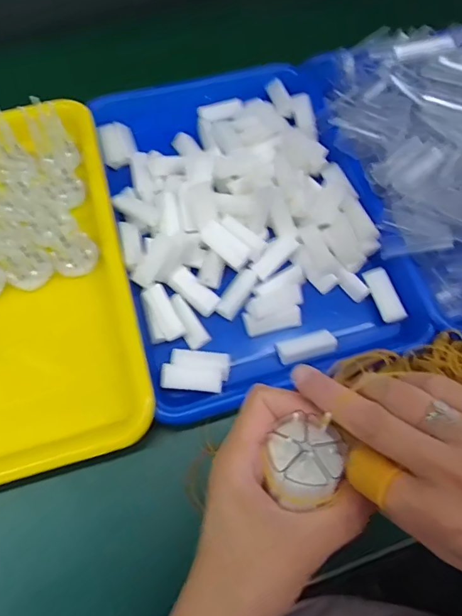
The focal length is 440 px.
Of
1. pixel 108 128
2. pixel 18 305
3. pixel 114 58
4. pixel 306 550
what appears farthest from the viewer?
pixel 114 58

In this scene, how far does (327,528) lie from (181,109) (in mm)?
404

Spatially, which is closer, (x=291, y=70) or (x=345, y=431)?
(x=345, y=431)

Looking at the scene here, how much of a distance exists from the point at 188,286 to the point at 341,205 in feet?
0.530

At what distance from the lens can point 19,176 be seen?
0.388m

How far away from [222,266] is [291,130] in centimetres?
17.8

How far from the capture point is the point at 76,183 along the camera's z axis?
0.397 meters

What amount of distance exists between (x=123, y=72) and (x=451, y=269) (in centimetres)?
148.8

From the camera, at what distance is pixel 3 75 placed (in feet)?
4.847

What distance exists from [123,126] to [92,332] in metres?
0.226

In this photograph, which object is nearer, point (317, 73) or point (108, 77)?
point (317, 73)

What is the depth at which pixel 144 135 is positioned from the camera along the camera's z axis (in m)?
0.449

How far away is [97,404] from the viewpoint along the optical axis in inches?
13.47

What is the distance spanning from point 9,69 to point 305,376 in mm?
1748

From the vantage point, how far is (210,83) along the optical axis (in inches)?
18.25

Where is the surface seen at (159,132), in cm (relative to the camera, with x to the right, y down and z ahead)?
(-7.7, -18.8, 45.2)

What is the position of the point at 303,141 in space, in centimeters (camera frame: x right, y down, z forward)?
(7.4, -16.9, 43.5)

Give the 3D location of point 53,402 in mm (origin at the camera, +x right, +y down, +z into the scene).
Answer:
(-138, 72, 348)

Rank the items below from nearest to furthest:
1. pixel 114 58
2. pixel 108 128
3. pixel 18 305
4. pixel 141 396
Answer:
1. pixel 141 396
2. pixel 18 305
3. pixel 108 128
4. pixel 114 58

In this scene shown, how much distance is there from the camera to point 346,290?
0.401 meters

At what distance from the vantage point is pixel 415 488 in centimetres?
21.1

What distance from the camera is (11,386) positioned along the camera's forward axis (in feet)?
1.161

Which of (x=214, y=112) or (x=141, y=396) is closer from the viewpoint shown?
(x=141, y=396)
